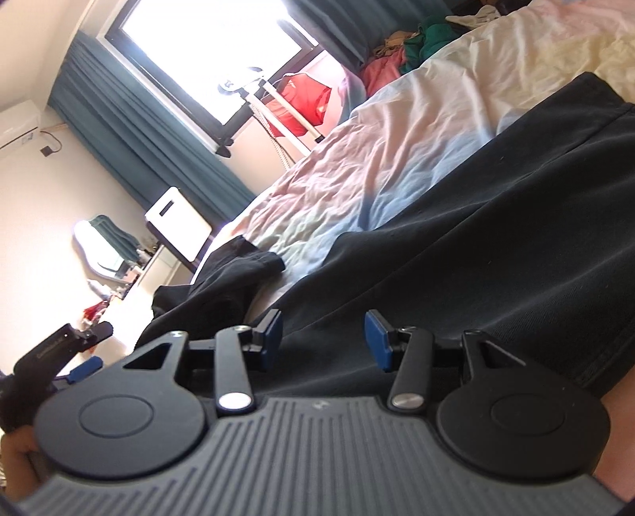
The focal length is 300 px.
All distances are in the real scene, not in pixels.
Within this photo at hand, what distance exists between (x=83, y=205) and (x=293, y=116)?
1.552 m

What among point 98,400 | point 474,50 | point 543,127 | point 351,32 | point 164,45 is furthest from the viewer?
point 164,45

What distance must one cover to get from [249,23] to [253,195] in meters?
1.155

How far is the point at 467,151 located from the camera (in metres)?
0.300

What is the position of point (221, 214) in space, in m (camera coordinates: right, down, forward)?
(-0.702, -0.216, 1.936)

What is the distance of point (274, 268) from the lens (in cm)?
44.3

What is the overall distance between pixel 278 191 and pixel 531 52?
0.622 meters

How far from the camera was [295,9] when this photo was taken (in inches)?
43.55

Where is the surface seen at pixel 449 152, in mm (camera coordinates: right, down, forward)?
(153, -115, 327)

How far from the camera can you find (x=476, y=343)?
3.09 inches

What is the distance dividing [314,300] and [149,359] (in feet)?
0.739

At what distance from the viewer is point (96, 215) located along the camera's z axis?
1.578 metres

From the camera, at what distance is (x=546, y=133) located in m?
0.209

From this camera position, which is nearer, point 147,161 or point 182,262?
point 182,262

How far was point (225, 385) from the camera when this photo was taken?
62mm

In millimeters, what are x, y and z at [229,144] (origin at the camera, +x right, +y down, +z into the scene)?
(-608, -659, 1763)

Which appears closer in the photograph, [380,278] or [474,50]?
[380,278]

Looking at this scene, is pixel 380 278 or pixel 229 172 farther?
pixel 229 172

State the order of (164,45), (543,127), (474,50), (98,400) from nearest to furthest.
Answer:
(98,400) → (543,127) → (474,50) → (164,45)

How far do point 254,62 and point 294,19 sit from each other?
1.722 ft

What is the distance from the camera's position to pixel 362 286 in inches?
10.17

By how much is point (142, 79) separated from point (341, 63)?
138.4 cm

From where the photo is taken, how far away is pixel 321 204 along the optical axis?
1.671 ft
